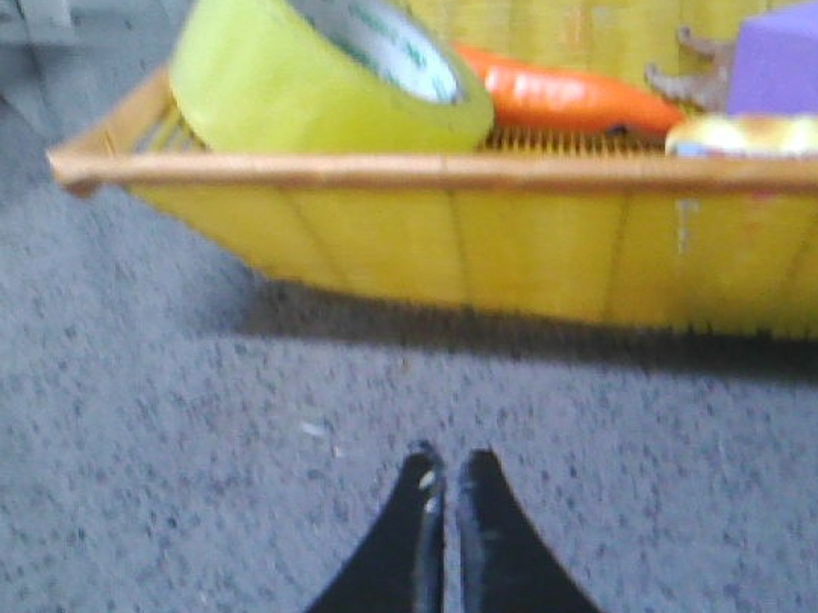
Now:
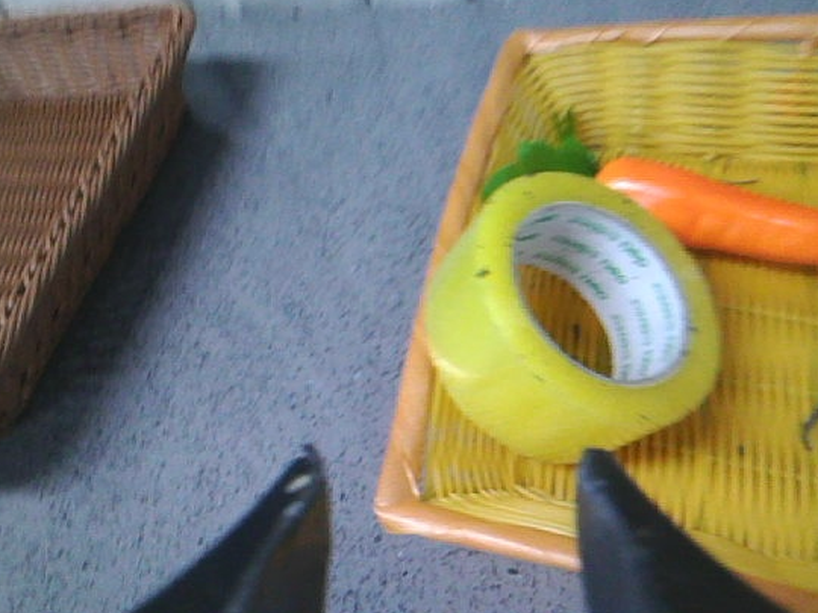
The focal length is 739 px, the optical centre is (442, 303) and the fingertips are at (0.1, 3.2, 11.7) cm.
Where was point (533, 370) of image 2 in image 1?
[273, 17]
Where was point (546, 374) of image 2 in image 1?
[285, 20]
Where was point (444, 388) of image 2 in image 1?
[178, 109]
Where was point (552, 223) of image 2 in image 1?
[331, 8]
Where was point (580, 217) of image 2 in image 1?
[357, 3]
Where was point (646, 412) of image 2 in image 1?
[404, 101]
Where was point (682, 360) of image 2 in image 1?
[452, 102]
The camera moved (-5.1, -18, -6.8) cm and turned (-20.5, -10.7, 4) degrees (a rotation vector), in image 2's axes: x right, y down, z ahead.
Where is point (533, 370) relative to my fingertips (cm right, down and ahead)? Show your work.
In image 1: (273, 17)
Lens distortion: small
Corrected for the turn = (273, 17) rotated by (20.5, 10.7, -4) degrees = (359, -326)
Shift in y = -326 - 370 = -696 px
Pixels from centre = -326 - 303 = -629 px
Depth = (focal length * move down - pixels from centre * move ahead) / shift = (739 * (-18) - (-629) * (-6.8)) / (-696) = (-13302 - 4277.2) / (-696) = -17579.2 / (-696) = 25.3 cm
Right of the camera = (x - centre x) * depth / focal length = (533 - 442) * 25.3 / 739 = 3.1 cm
Down from the camera = (y - centre y) * depth / focal length = (370 - 303) * 25.3 / 739 = 2.3 cm
From the fingertips = (right, down, depth) - fingertips = (3.1, 2.3, 25.3) - (0.1, 3.2, 11.7) = (3.0, -0.9, 13.6) cm
If I closed now, would that point be between the fingertips? no
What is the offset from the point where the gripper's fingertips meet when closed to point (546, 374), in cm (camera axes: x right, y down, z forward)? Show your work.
In image 1: (285, 20)
Lens distortion: small
Corrected for the turn = (285, 20) rotated by (20.5, 10.7, -4) degrees = (373, -324)
Shift in y = -324 - 374 = -698 px
Pixels from centre = -324 - 303 = -627 px
Depth = (focal length * move down - pixels from centre * move ahead) / shift = (739 * (-18) - (-627) * (-6.8)) / (-698) = (-13302 - 4263.6) / (-698) = -17565.6 / (-698) = 25.2 cm
Right of the camera = (x - centre x) * depth / focal length = (546 - 442) * 25.2 / 739 = 3.5 cm
Down from the camera = (y - centre y) * depth / focal length = (374 - 303) * 25.2 / 739 = 2.4 cm
From the fingertips = (right, down, depth) - fingertips = (3.5, 2.4, 25.2) - (0.1, 3.2, 11.7) = (3.4, -0.8, 13.5) cm
If I closed now, would that point be between the fingertips? no
